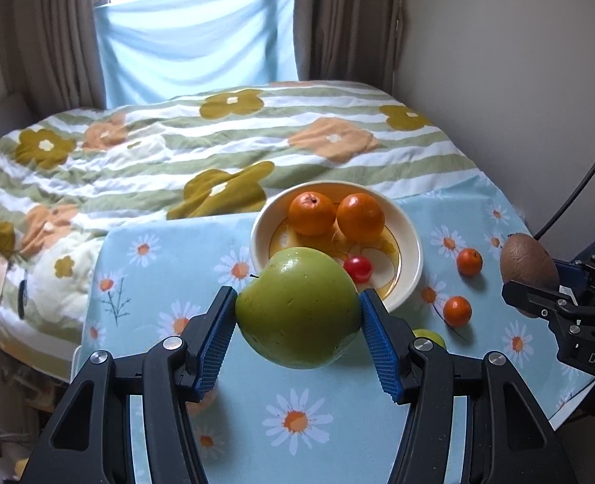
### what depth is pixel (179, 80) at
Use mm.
Pixel (179, 80) has a depth from the camera of 1158 millimetres.

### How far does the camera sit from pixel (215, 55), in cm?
The camera is separated from pixel (215, 55) by 112.2 centimetres.

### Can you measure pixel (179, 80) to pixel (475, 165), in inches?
The direct distance between pixel (179, 80) and pixel (475, 165) works out to 57.8 inches.

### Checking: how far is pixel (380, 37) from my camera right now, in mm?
Pixel (380, 37) appears at a camera distance of 1076 millimetres.

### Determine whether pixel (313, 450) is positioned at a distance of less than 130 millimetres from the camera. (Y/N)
N

